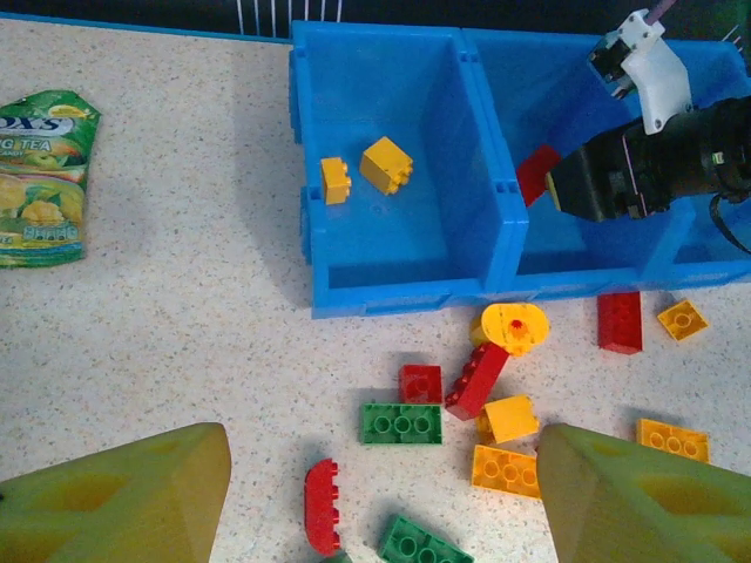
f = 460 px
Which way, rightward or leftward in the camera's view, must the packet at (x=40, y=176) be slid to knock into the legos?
rightward
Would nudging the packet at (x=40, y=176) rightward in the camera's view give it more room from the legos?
no
